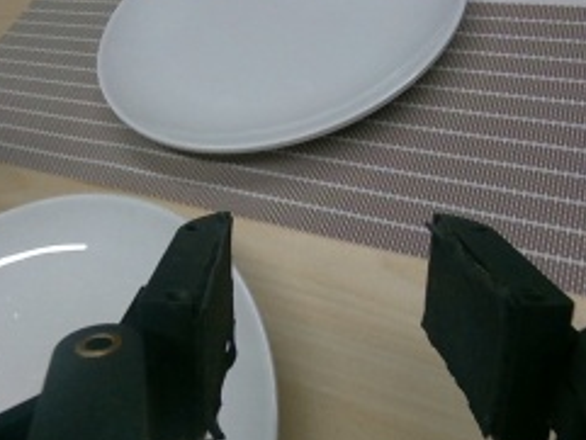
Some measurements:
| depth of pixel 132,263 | 22.1 centimeters |
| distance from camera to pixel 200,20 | 31.8 centimeters |
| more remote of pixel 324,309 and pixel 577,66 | pixel 577,66 |
